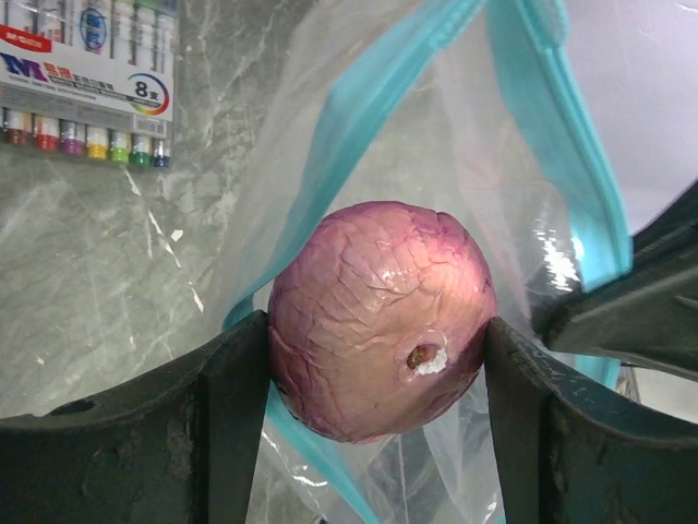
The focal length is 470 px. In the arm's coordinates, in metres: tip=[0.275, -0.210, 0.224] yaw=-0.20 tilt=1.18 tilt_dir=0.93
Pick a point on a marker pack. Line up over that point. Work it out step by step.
Marker pack: pixel (79, 59)
Spot straight below the gripper: (380, 320)
Offset right in the image ≈ -0.051 m
Offset up in the image ≈ 0.143 m
Image right, in the arm's axes = (cos(yaw), sin(yaw)) = (cos(-0.20), sin(-0.20)) = (0.980, -0.199)
Image up, in the arm's axes = (-sin(yaw), cos(yaw)) = (0.199, 0.980)
Move = offset right * image right + offset up * image up = -0.051 * (0.980, -0.199) + 0.143 * (0.199, 0.980) = (-0.022, 0.150) m
Goal = tip + move = (0.275, -0.210) + (-0.022, 0.150) = (0.253, -0.060) m
Length of the move = sqrt((-0.022)^2 + 0.150^2) = 0.152 m
Lined up before the move (within 0.02 m)? 0.152 >= 0.02, so no
